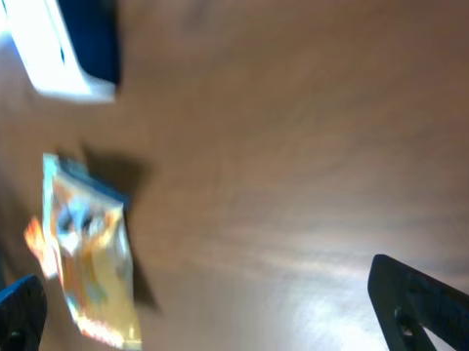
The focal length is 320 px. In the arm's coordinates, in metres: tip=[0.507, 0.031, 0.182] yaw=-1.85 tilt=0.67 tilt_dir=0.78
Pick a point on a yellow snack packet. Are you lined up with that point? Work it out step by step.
Yellow snack packet: at (78, 242)
Where the gripper would land if lowered vertically: (333, 195)
Error right in the picture: about -0.231 m
Error up in the picture: about -0.063 m
Picture right, in the arm's axes = (cos(yaw), sin(yaw)) = (cos(-1.85), sin(-1.85)) = (-0.276, -0.961)
Picture up, in the arm's axes = (-sin(yaw), cos(yaw)) = (0.961, -0.276)
Move = error right * picture right + error up * picture up = -0.231 * (-0.276, -0.961) + (-0.063) * (0.961, -0.276) = (0.003, 0.239) m
Goal = tip + move = (0.507, 0.031) + (0.003, 0.239) = (0.510, 0.270) m
Length of the move = sqrt(0.003^2 + 0.239^2) = 0.239 m
Lined up (within 0.02 m)? 0.239 >= 0.02, so no
